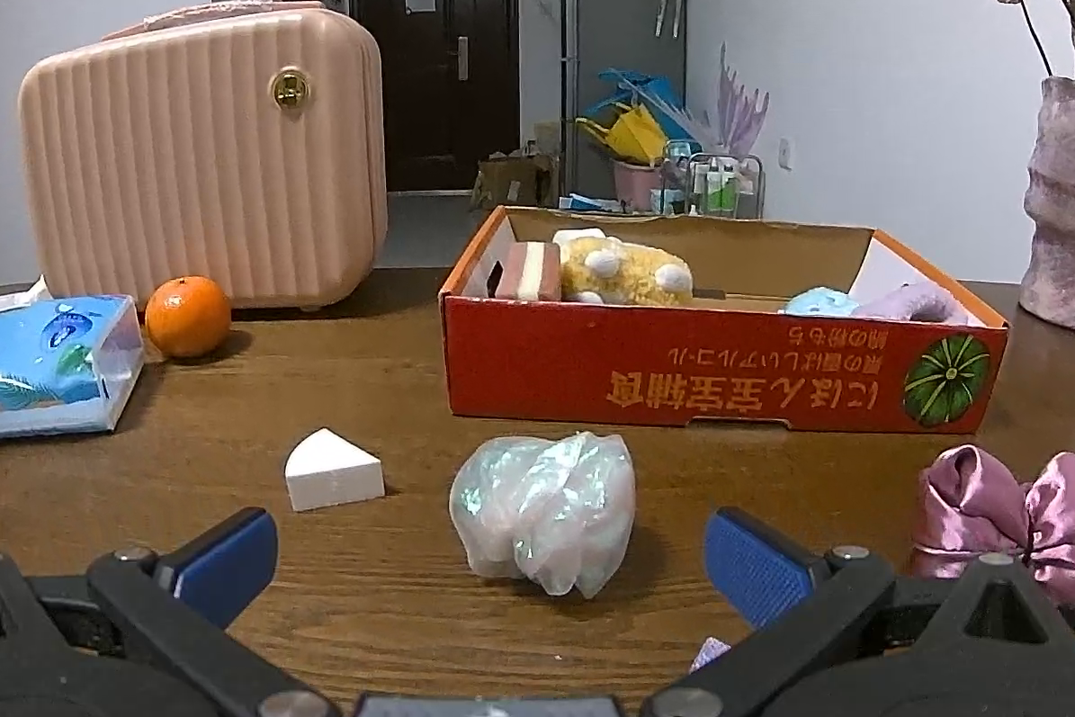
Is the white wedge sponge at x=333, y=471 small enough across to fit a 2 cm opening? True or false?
false
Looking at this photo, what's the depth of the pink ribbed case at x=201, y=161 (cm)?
Maybe 46.2 cm.
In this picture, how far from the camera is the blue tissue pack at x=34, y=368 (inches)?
It's about 13.0 in away.
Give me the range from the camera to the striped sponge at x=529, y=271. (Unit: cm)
It's 38.2 cm away.
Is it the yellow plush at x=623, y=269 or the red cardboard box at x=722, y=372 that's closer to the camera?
The red cardboard box is the nearer one.
